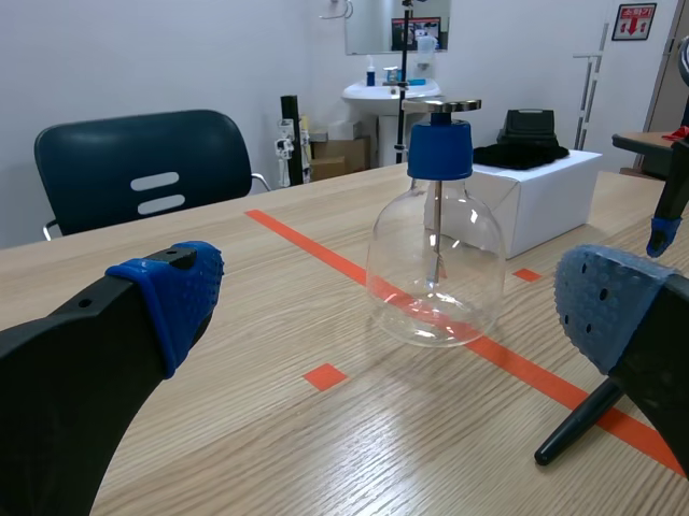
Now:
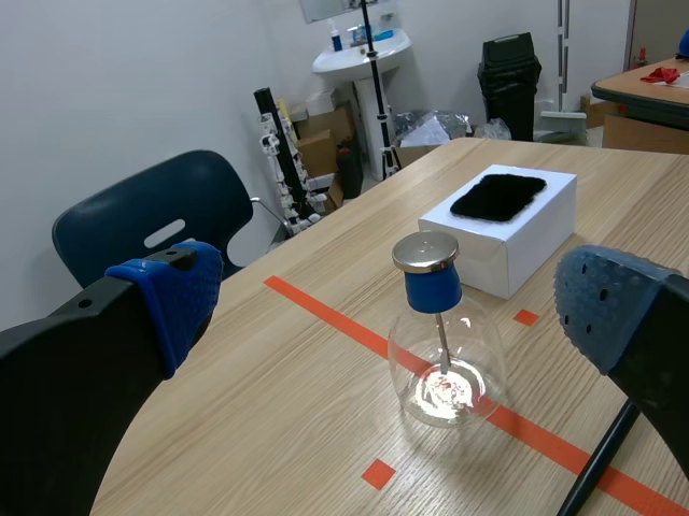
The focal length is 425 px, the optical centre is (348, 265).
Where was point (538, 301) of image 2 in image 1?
[542, 265]
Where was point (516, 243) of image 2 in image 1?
[530, 192]
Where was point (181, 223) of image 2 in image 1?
[175, 176]
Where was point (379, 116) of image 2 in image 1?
[396, 146]
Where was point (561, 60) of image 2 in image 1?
[578, 140]
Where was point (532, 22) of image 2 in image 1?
[557, 101]
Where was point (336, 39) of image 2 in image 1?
[371, 75]
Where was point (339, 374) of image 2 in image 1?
[304, 289]
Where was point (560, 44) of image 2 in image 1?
[579, 126]
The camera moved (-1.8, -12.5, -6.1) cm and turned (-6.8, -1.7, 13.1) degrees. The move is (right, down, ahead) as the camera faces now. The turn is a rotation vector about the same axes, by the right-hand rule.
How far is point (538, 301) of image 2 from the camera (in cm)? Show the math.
Same point in image 1: (542, 265)
Lens distortion: small
Without the rotation = (542, 265) rotated by (6.8, 1.7, -13.1) degrees = (549, 168)
Shift in y = 168 − 301 = -133 px
Pixels from centre = 168 − 265 = -97 px
Depth = (focal length × move down − pixels from centre × move ahead) / shift = (425 × (-12.5) − (-97) × (-6.1)) / (-133) = (-5312.5 − 591.7) / (-133) = -5904.2 / (-133) = 44.4 cm
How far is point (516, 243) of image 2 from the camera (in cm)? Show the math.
Same point in image 1: (530, 192)
Lens distortion: small
Without the rotation = (530, 192) rotated by (6.8, 1.7, -13.1) degrees = (523, 95)
Shift in y = 95 − 243 = -148 px
Pixels from centre = 95 − 265 = -170 px
Depth = (focal length × move down − pixels from centre × move ahead) / shift = (425 × (-12.5) − (-170) × (-6.1)) / (-148) = (-5312.5 − 1037) / (-148) = -6349.5 / (-148) = 42.9 cm
